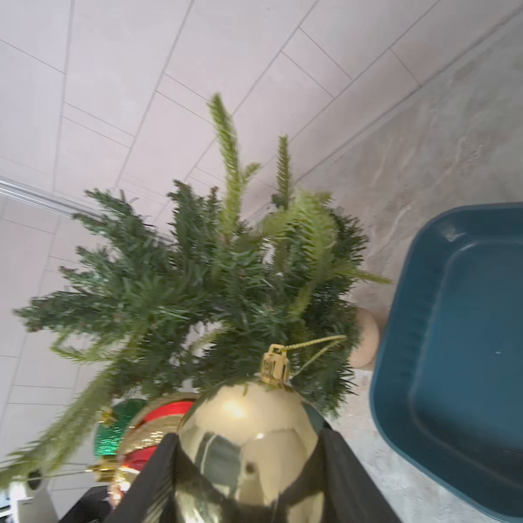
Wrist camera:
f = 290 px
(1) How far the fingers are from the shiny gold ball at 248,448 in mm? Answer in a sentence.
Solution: The fingertips are 22mm from the shiny gold ball at 248,448.
